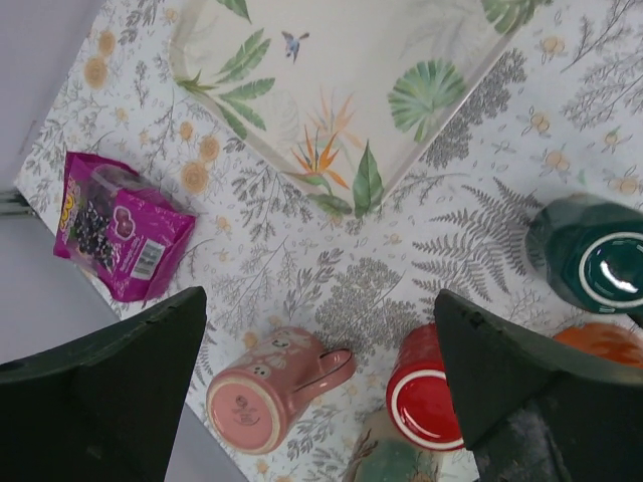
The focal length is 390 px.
Depth-wise, along the approach, the pink mug lies in front of the fingers by 0.035 metres.
To be level with the purple packet, the gripper must still advance 0.219 metres.
For the fingers to line up with the purple packet, the hand should shift 0.227 metres to the left.
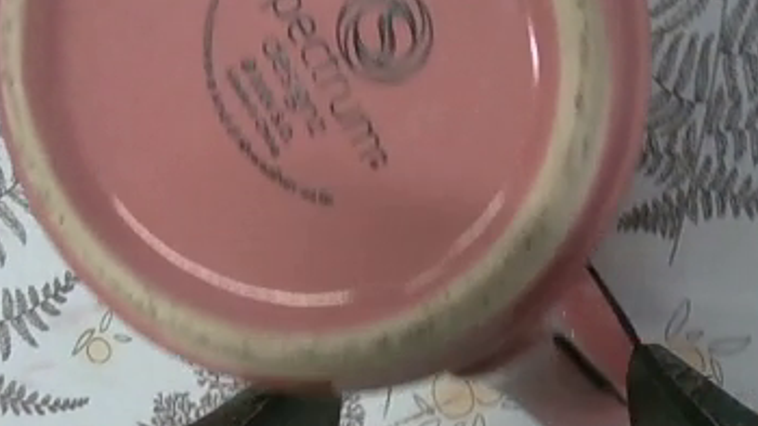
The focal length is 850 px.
For the fingers to line up with the mug near (317, 57), the hand should shift 0.019 metres to the left.
